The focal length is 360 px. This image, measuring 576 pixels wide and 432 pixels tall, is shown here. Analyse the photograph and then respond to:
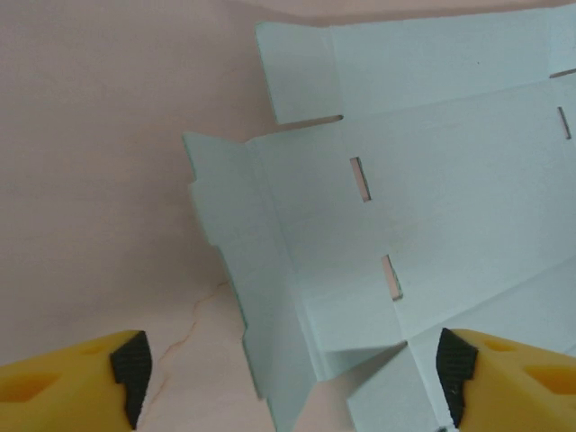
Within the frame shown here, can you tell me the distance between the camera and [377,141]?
0.533ft

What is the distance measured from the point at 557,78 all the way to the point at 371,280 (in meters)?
0.178

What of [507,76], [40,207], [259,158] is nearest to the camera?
[40,207]

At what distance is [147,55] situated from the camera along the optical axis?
0.437 ft

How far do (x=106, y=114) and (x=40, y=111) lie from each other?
0.066ft

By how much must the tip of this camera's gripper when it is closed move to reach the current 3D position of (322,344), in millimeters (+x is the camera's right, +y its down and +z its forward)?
(12, 17, 48)

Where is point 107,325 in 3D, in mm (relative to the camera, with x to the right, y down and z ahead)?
(-61, 37, 118)

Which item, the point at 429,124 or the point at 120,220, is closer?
the point at 120,220

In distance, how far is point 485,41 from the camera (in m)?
0.194

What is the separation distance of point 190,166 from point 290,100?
0.051 metres

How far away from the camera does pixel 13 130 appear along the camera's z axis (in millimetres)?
116

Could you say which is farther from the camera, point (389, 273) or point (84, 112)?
point (389, 273)

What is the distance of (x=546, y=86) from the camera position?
0.207 m

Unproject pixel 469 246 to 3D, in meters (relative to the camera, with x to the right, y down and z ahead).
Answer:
(0.089, 0.015, 0.173)

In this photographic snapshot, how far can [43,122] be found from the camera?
119 millimetres

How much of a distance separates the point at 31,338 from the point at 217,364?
0.196ft

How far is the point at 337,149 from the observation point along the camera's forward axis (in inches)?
6.10

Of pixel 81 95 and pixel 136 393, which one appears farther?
pixel 81 95

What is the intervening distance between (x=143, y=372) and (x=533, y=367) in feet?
0.294

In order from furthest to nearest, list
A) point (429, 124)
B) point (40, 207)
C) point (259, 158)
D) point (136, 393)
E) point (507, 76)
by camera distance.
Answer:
point (507, 76) > point (429, 124) > point (259, 158) > point (40, 207) > point (136, 393)

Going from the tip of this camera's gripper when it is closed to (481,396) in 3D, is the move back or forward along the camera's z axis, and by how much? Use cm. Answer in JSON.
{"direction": "back", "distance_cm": 1.9}

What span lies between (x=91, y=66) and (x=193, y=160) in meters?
0.049

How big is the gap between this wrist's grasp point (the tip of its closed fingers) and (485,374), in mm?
45

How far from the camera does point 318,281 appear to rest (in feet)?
0.474

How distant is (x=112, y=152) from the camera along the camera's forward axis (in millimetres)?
125

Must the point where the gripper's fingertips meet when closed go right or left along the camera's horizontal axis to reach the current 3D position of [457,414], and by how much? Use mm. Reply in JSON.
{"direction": "right", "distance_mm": 39}

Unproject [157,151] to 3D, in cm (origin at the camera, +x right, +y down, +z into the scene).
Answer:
(-4.8, -2.4, 13.0)
